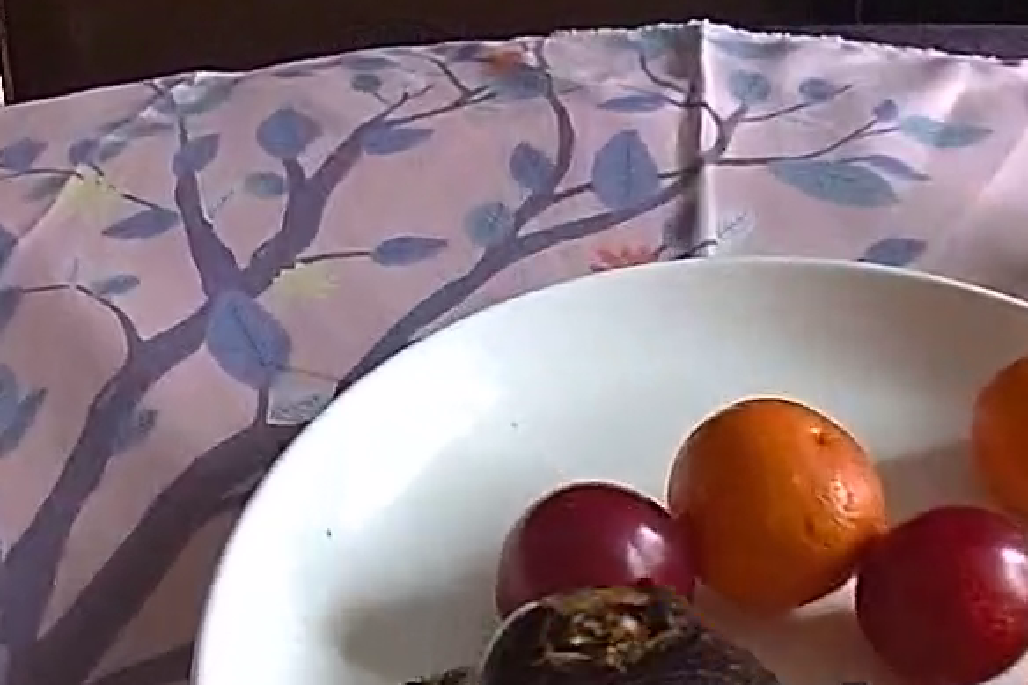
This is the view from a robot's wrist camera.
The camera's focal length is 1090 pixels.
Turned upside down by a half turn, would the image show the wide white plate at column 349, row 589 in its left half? no
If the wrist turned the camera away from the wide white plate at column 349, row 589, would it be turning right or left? right
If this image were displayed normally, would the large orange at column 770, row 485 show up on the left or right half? right
